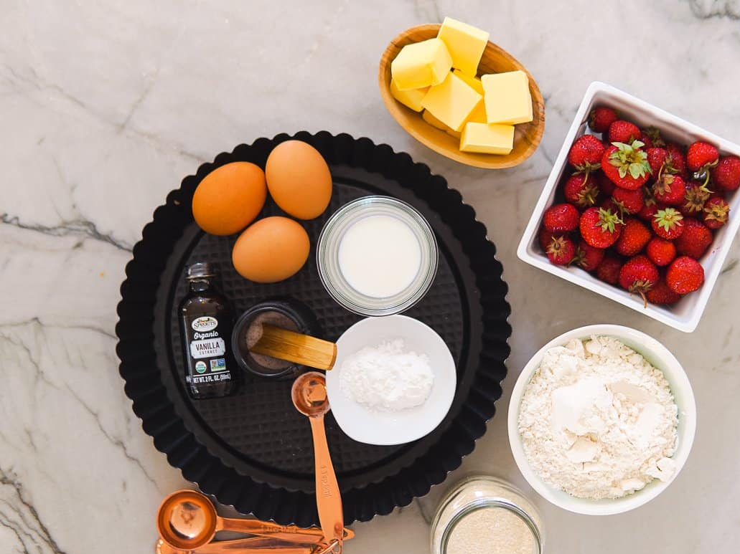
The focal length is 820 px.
the black fluted tart pan located at [264, 413] observed depth - 24 inches.
distance between the copper measuring spoon located at [204, 522] and the black fluted tart pan located at [264, 413] - 4 inches.
the wooden bowl located at [439, 136] depth - 24 inches.
the white square bowl located at [672, 133] z distance from camera - 23 inches.
the copper measuring spoon located at [204, 522] camera range - 25 inches.
estimated depth of the point at [570, 451] - 23 inches.
lens-to-white bowl of flour located at [601, 419] distance - 23 inches.
